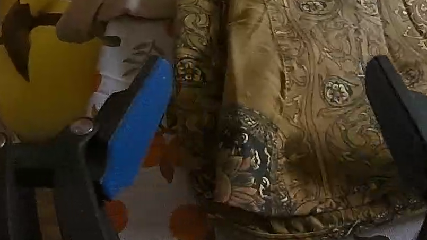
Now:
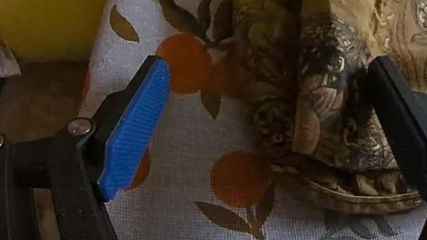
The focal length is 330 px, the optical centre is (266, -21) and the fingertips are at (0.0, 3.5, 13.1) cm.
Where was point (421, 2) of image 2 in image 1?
[329, 82]
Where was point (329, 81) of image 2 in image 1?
[236, 151]
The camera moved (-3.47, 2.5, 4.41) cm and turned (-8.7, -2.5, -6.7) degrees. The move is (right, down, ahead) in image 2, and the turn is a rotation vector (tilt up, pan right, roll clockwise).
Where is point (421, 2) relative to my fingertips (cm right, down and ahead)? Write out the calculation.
Same point in image 1: (329, 82)
Lens distortion: too large to triangulate
Depth ~ 13.9 cm
Right of the camera ~ 7.1 cm
Down from the camera ~ 1.1 cm
Offset = (right, down, depth) - fingertips = (7.1, 1.1, 13.9) - (0.0, 3.5, 13.1) = (7.1, -2.4, 0.8) cm
Between the fingers? no
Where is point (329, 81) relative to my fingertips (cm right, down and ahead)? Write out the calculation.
Same point in image 1: (236, 151)
Lens distortion: too large to triangulate
Depth ~ 10.0 cm
Right of the camera ~ 2.0 cm
Down from the camera ~ 3.2 cm
Offset = (right, down, depth) - fingertips = (2.0, 3.2, 10.0) - (0.0, 3.5, 13.1) = (2.0, -0.3, -3.1) cm
Between the fingers? maybe
